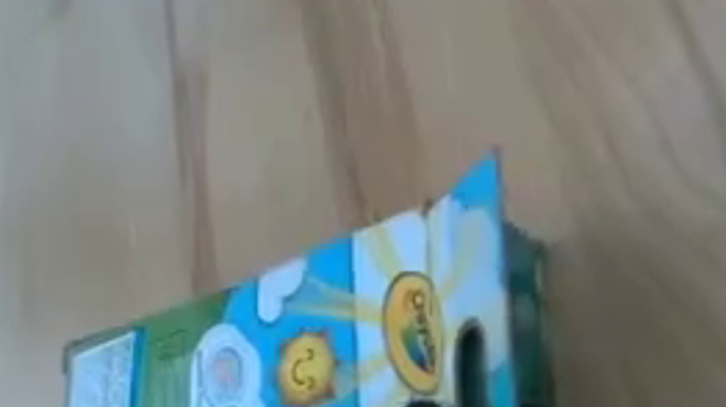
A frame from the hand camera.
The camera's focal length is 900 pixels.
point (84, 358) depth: 17.7 centimetres
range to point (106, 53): 26.8 centimetres
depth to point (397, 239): 12.2 centimetres
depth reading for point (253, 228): 19.4 centimetres
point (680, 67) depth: 13.1 centimetres
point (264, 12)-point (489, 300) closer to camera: point (489, 300)
